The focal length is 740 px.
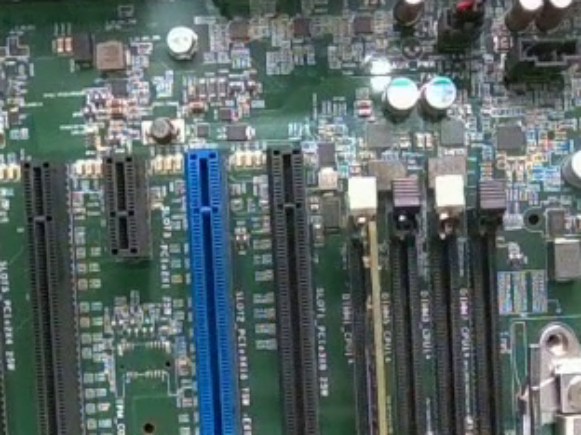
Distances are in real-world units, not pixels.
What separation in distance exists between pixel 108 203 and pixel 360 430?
8.6 centimetres

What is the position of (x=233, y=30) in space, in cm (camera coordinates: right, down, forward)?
(-1.4, -4.8, 19.6)

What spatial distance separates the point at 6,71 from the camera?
0.653 feet

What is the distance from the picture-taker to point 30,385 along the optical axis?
194 millimetres

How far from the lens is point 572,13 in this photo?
0.191 meters

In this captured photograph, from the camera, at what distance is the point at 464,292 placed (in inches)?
7.33

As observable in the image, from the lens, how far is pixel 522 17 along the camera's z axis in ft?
0.604

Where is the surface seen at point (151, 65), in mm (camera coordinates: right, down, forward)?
(-36, -39, 197)

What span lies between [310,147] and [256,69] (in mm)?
25

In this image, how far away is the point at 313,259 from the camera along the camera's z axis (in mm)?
191

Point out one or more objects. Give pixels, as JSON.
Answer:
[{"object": "ram", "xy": [382, 380]}]

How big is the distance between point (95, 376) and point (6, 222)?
4.6 cm

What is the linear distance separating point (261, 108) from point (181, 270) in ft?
0.154

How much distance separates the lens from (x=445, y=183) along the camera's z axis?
0.172 meters

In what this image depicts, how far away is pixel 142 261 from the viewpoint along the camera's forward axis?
193 mm
